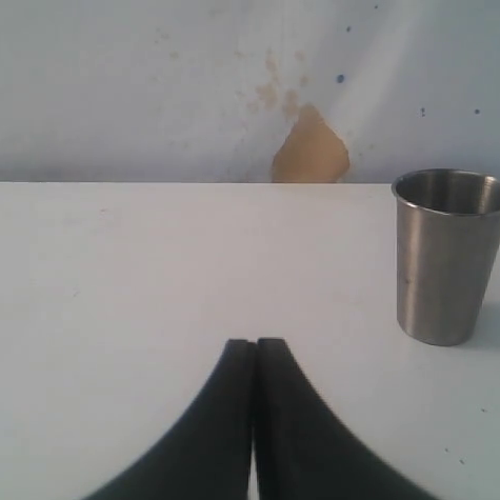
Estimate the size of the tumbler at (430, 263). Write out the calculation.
Physical span ≈ 13.7 cm
Edges: (406, 333), (462, 172)
Span in the image = √((462 - 406)² + (333 - 172)²) = 170 px
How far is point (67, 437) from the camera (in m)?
0.35
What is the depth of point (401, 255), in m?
0.40
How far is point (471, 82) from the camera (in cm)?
67.8
